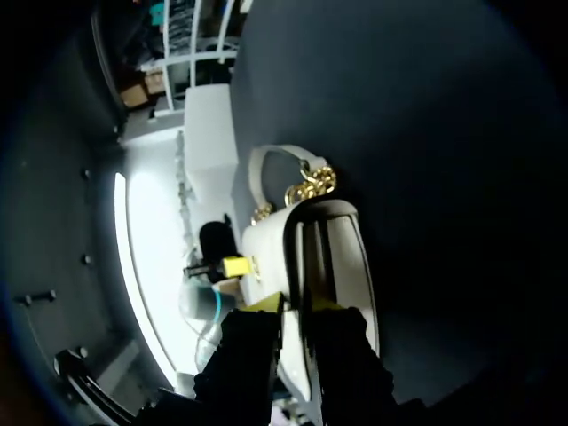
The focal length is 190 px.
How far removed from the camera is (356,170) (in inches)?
4.13

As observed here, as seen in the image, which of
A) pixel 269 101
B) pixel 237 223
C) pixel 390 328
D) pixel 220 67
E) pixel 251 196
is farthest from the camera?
pixel 220 67

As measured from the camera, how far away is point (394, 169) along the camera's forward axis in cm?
8.0

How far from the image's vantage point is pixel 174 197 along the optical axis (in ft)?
8.085

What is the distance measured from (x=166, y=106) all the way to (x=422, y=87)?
370.7cm

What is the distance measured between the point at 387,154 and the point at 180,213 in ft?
7.114

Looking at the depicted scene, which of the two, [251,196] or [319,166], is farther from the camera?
[251,196]

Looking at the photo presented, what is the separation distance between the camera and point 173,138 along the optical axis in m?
2.543

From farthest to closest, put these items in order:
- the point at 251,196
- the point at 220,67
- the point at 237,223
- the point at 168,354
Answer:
1. the point at 168,354
2. the point at 220,67
3. the point at 237,223
4. the point at 251,196

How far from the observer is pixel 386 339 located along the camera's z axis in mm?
97

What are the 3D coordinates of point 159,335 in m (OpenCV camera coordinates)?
(-2.100, 1.798, 1.975)

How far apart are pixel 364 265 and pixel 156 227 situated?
3047 mm

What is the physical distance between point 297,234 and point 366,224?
4.2 cm

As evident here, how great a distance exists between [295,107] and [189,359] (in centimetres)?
345.9

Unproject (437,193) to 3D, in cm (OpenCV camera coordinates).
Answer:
(6.0, -1.1, 6.1)

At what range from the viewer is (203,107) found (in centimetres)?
43.8

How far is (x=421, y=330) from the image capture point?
7.1cm

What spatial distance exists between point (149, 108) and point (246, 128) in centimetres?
382.0

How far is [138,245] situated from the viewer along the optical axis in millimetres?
2146

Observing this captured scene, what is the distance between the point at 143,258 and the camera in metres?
2.147

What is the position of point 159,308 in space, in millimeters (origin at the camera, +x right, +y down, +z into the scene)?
(-2018, 1327, 2076)

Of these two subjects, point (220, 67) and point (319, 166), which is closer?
point (319, 166)

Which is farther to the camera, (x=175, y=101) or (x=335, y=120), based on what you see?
(x=175, y=101)
